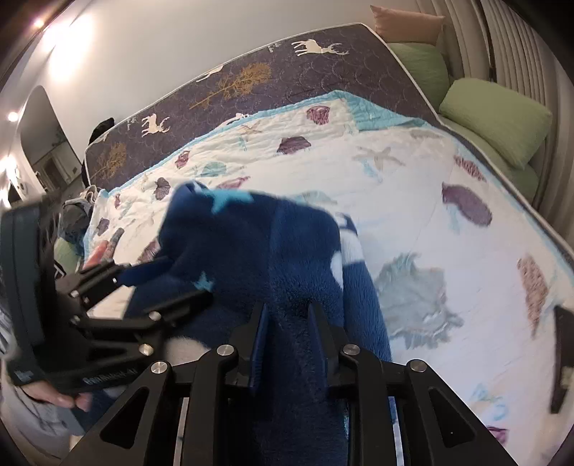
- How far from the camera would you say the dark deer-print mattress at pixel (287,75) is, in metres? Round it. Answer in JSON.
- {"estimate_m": 0.73}
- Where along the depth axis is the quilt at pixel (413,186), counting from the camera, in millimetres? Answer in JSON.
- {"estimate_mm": 301}
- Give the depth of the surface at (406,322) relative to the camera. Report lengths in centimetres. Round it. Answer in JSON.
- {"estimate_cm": 16}
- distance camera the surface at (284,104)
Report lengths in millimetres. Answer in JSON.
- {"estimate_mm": 732}
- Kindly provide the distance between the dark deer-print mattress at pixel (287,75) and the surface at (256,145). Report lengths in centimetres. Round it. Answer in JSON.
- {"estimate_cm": 42}
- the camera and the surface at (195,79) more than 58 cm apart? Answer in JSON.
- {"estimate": true}
